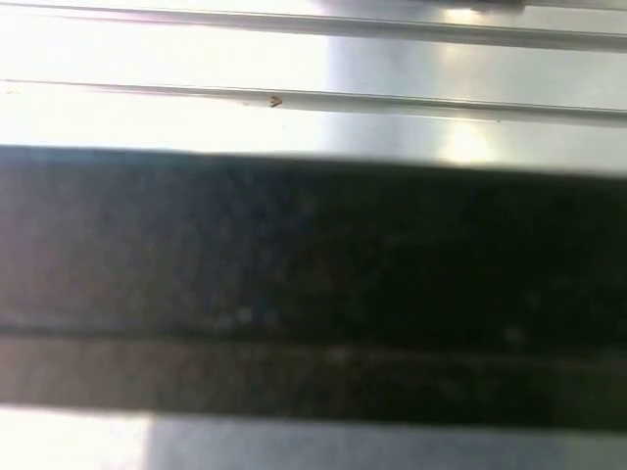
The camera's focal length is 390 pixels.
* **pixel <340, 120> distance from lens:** 7.8 inches
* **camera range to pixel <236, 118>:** 7.8 inches
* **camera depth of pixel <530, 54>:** 7.7 inches
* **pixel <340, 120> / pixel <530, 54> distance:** 4.1 inches
